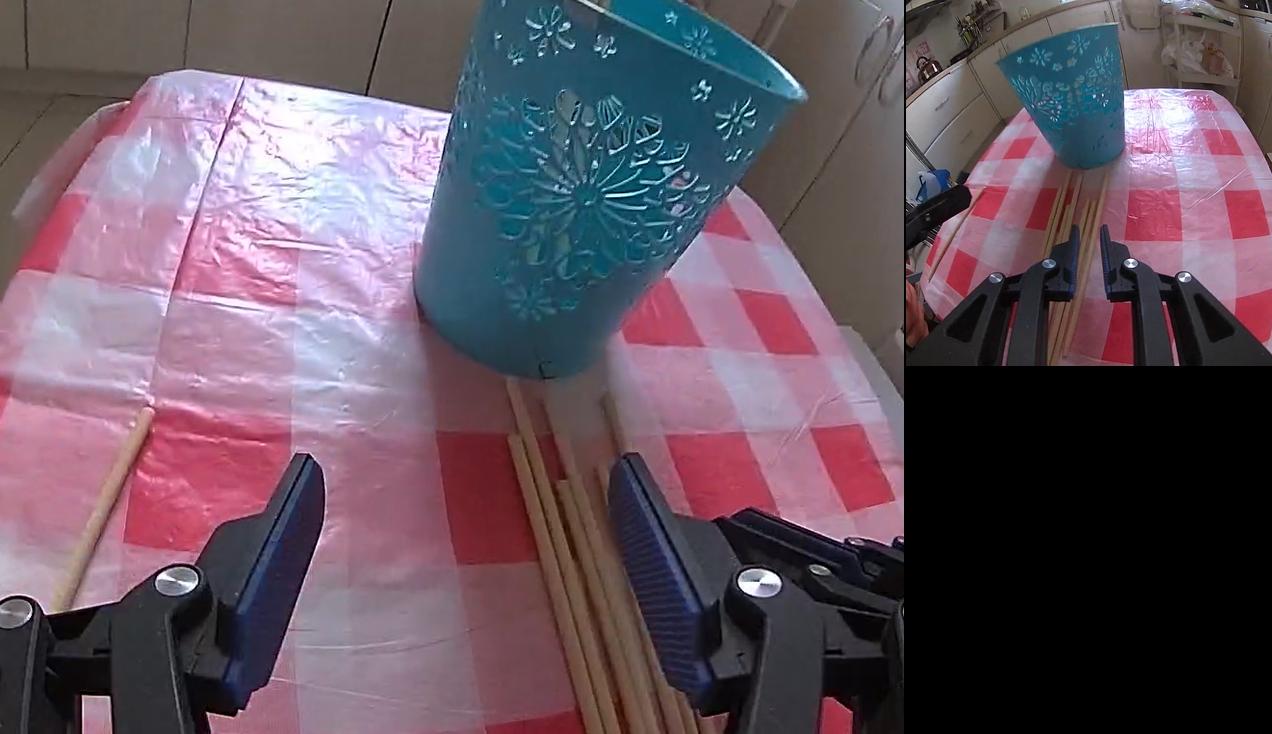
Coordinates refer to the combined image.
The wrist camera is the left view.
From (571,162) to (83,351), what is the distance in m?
0.189

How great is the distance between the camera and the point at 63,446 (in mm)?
171

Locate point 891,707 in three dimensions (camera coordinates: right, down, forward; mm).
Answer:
(59, 48, 54)

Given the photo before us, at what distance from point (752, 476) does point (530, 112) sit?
20.1 cm

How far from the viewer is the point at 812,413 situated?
303 mm

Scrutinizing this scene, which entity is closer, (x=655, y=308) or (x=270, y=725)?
(x=270, y=725)

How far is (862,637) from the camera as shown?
0.070 m

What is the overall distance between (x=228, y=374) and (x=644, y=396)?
0.615 ft

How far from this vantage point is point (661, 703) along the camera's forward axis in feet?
0.581

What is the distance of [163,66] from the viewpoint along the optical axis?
948 mm

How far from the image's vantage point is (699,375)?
29.6 centimetres

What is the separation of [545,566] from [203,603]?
5.80 inches

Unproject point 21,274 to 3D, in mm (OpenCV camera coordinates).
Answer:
(-185, -35, 204)

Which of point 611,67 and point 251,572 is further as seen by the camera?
point 611,67

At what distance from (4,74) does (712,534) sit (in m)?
1.400

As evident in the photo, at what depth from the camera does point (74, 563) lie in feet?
0.487

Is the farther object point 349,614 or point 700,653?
point 349,614

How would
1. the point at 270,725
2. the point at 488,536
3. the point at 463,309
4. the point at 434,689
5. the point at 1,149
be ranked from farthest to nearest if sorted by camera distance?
the point at 1,149, the point at 463,309, the point at 488,536, the point at 434,689, the point at 270,725

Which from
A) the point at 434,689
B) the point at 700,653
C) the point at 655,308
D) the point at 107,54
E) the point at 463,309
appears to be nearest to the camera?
the point at 700,653

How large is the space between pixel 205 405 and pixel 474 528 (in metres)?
0.106

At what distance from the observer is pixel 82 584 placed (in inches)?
5.75

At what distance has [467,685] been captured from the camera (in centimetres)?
16.7

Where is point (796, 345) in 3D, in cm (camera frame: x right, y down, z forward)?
(22.5, -1.0, 34.2)
